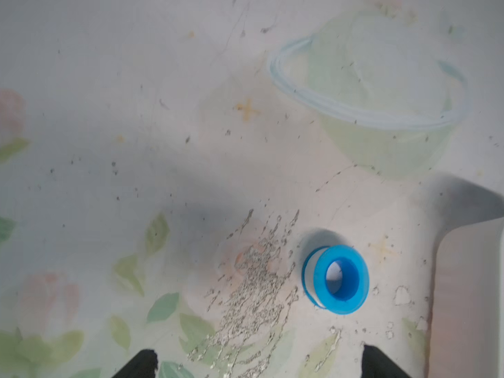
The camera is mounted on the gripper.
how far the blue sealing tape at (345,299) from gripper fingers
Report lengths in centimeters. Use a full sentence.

Measured at the fingertips, my distance to the blue sealing tape is 12.5cm.

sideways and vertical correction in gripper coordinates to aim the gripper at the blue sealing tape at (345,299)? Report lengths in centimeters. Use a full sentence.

The alignment correction needed for the blue sealing tape at (345,299) in the gripper's frame is 7.5cm right and 5.6cm down.

